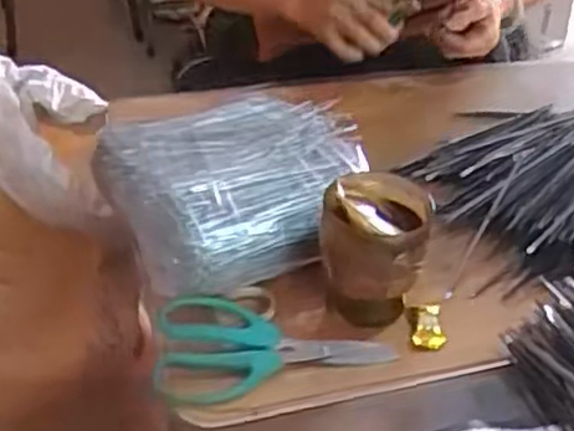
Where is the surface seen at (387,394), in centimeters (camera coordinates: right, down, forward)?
(7.8, 13.9, 63.8)

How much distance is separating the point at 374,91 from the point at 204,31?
3.734 feet

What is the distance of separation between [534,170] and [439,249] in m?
0.137

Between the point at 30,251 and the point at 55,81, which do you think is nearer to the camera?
the point at 30,251

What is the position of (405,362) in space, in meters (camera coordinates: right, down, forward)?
(0.098, 0.121, 0.672)

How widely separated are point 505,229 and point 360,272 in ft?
0.656

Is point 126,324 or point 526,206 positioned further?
point 126,324

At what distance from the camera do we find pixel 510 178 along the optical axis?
81.9 cm

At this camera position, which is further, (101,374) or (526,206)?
(101,374)

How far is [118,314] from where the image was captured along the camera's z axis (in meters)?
1.109

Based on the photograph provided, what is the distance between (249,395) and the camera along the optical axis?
2.078 ft

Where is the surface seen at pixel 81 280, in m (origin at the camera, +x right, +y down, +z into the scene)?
(-0.262, 0.084, 1.095)

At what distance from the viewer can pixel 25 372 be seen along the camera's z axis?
1172mm

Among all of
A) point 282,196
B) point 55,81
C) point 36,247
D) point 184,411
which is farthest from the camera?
point 55,81

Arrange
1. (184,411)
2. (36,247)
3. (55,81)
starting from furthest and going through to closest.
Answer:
(55,81), (36,247), (184,411)

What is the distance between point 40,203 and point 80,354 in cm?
22.8

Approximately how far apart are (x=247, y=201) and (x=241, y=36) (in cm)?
127.2

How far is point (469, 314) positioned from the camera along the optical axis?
2.370 feet

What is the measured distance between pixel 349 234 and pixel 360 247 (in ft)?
0.045

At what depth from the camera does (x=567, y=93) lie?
42.46 inches

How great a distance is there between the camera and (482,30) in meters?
1.036

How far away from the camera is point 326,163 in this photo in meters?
0.768

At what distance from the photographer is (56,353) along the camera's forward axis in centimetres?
115.2
